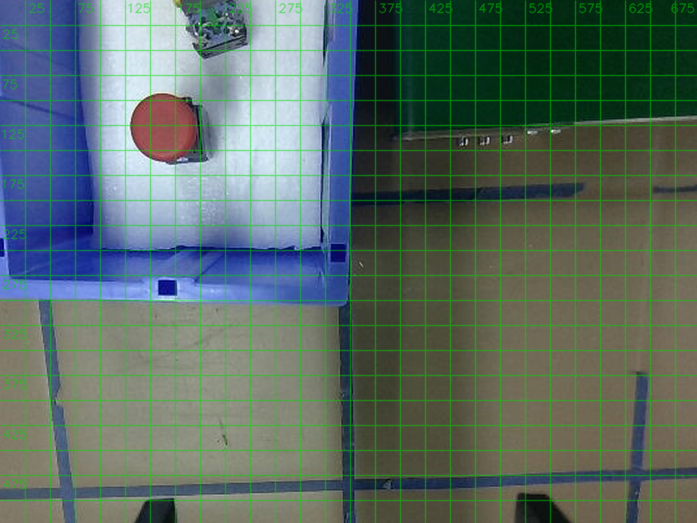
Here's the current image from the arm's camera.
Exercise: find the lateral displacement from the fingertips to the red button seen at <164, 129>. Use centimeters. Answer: About 9.0cm left, I think.
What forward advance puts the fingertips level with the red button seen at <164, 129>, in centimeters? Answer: About 20.3cm.
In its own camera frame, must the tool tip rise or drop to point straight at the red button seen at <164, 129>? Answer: Up, in the image.
